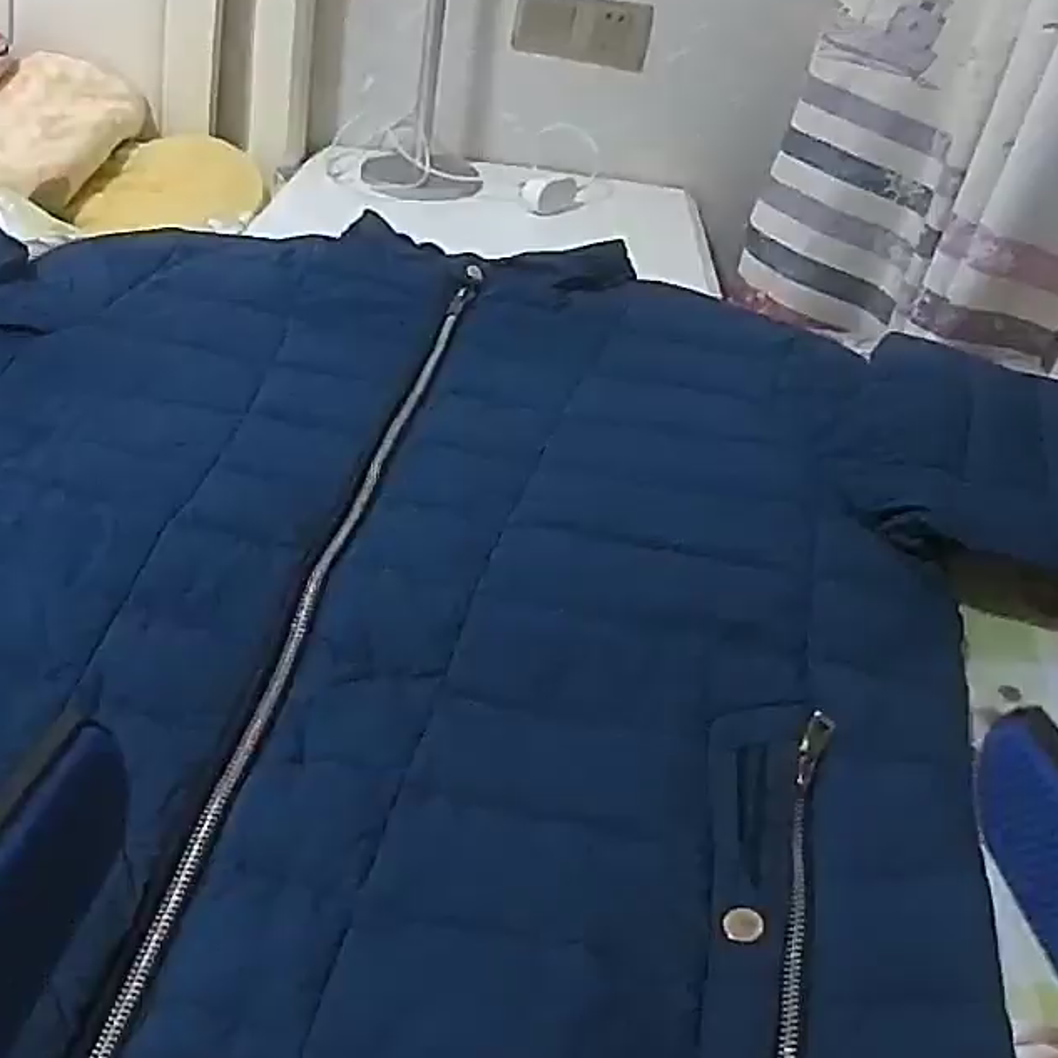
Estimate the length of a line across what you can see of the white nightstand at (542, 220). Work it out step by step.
Real size ≈ 52.6 cm
Opposite edges: (283, 187), (706, 241)
Size in the image = √((706 − 283)² + (241 − 187)²) = 426 px
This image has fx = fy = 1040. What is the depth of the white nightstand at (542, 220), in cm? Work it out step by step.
Depth = focal length × real size ÷ size in the image = 1040 × 52.6 ÷ 426 = 128.4 cm
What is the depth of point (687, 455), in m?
0.505
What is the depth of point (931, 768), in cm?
34.1
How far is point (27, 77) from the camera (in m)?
1.158
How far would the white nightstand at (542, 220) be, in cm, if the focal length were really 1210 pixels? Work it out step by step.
Depth = focal length × real size ÷ size in the image = 1210 × 52.6 ÷ 426 = 149.4 cm
